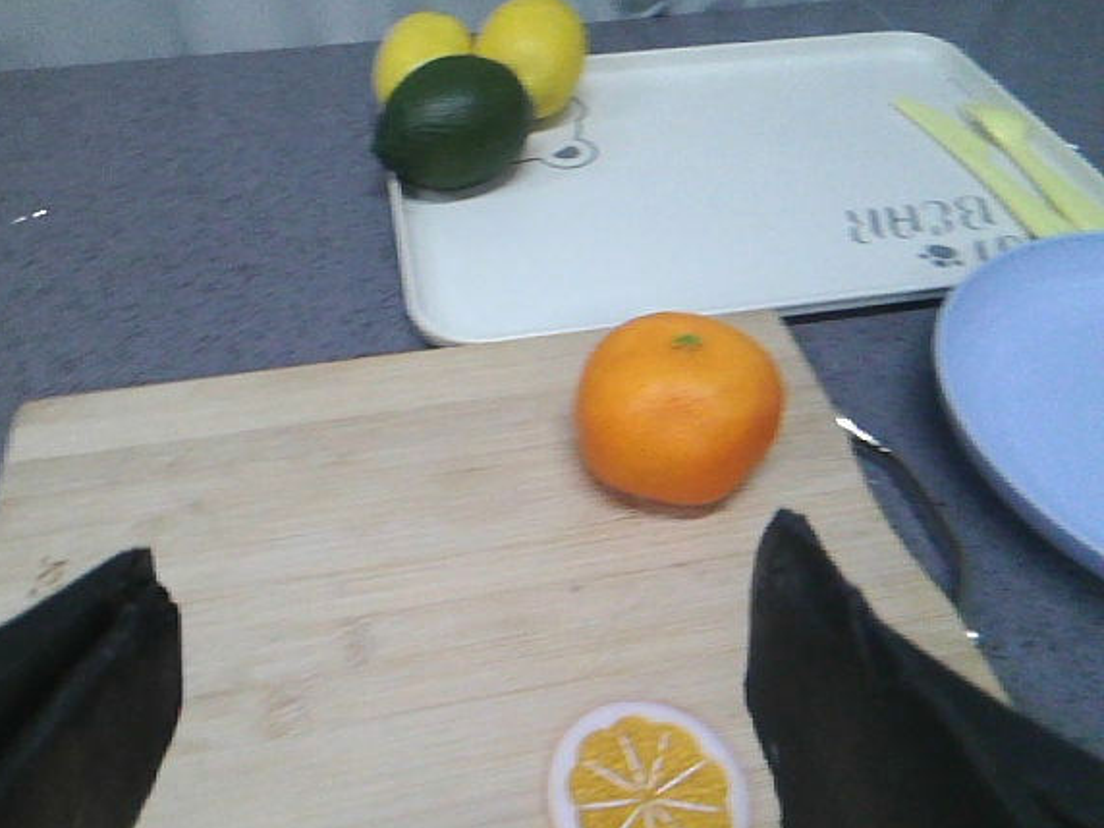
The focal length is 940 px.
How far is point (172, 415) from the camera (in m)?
0.39
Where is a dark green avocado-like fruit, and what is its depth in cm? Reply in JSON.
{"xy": [458, 116], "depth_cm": 48.7}
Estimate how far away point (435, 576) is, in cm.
33.3
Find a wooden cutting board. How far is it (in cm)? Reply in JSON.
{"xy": [406, 583], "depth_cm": 33.0}
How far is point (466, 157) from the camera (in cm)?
49.8
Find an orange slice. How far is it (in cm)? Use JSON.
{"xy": [647, 792], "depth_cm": 27.6}
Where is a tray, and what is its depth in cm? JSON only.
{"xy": [724, 178], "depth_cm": 53.9}
